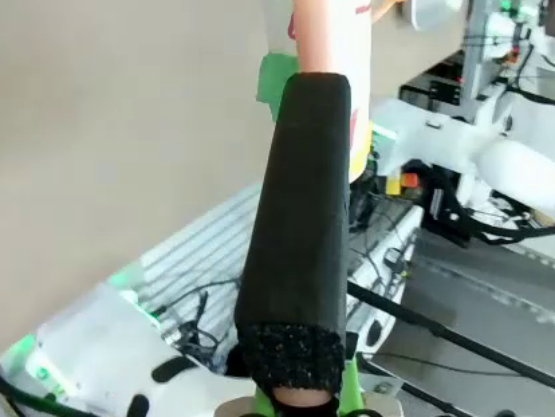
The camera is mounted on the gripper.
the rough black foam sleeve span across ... 19 millimeters
